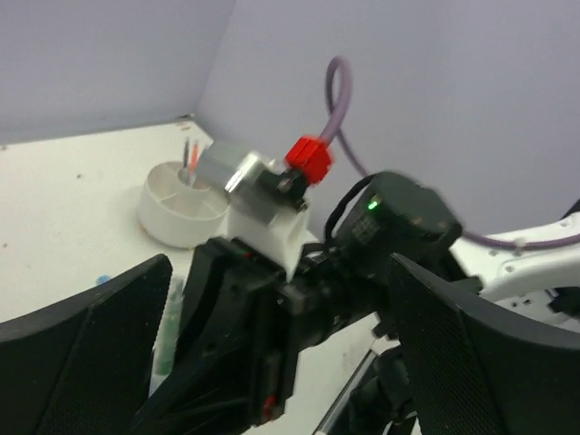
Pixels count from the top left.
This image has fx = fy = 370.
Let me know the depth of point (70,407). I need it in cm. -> Roughly 8.2 cm.
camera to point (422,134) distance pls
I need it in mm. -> Roughly 718 mm.
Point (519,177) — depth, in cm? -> Roughly 64.4 cm.
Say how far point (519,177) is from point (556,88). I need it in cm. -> Roughly 15.2 cm.
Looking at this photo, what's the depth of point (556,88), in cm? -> Roughly 57.4 cm.
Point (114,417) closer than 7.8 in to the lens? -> Yes.
